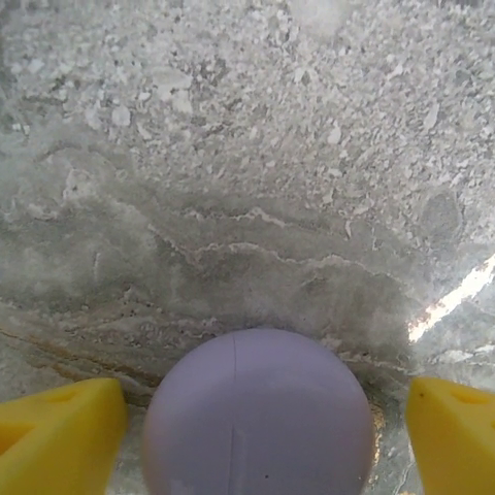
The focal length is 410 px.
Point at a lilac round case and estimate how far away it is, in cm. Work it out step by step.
Position in the image: (259, 413)
Edges: (147, 411), (369, 411)
Size in the image = 369 - 147 = 222 px
Actual size: about 4.8 cm
Depth = focal length * actual size / size in the image = 410 * 4.8 / 222 = 8.9 cm
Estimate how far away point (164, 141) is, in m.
0.086
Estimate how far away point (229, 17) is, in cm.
8.3
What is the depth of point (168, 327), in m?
0.092
